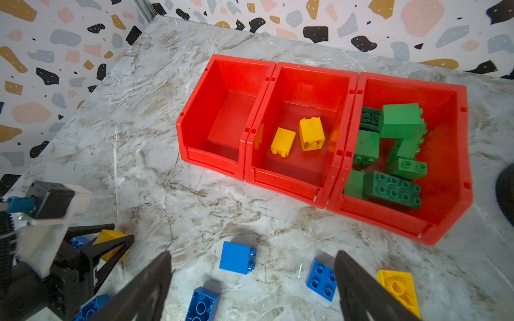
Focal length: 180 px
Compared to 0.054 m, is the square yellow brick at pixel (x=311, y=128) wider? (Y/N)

N

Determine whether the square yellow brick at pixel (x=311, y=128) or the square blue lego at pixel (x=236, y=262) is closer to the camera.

the square blue lego

